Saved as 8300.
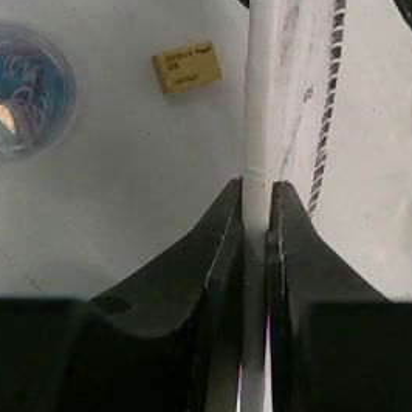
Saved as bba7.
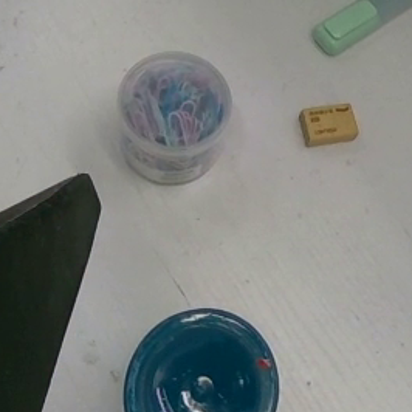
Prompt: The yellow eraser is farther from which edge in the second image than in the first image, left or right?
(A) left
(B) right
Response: A

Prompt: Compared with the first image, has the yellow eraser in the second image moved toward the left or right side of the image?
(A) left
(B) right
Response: B

